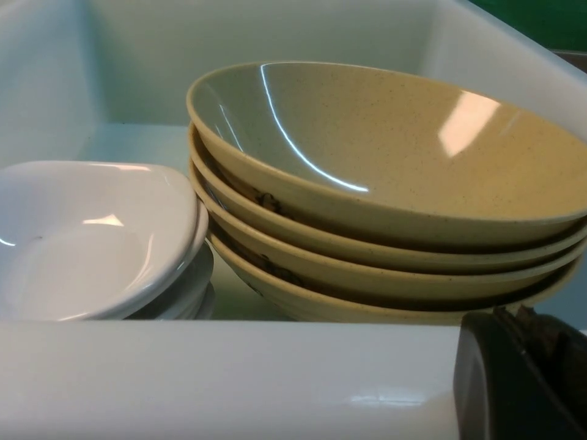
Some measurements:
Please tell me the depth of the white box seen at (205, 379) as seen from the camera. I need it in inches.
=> 4.8 inches from the camera.
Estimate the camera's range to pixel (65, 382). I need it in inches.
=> Its depth is about 4.8 inches.
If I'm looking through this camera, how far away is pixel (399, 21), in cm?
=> It's 56.4 centimetres away.
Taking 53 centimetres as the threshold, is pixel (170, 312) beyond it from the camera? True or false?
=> False.
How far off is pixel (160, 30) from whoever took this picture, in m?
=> It's roughly 0.560 metres from the lens.
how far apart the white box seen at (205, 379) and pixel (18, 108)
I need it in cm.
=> Estimated: 37.3 centimetres.
